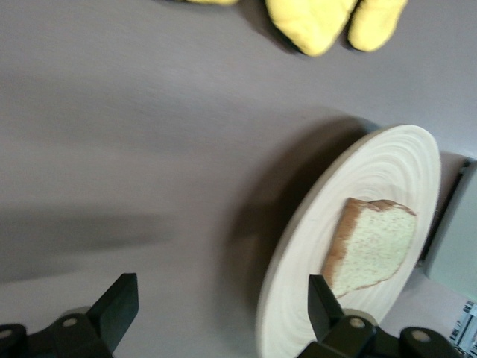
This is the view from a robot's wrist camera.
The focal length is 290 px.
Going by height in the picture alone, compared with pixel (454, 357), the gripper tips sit higher.
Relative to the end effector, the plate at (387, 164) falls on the right.
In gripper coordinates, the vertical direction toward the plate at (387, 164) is up.
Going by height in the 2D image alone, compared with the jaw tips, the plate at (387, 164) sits higher.
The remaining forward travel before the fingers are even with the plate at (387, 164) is 14.6 cm.
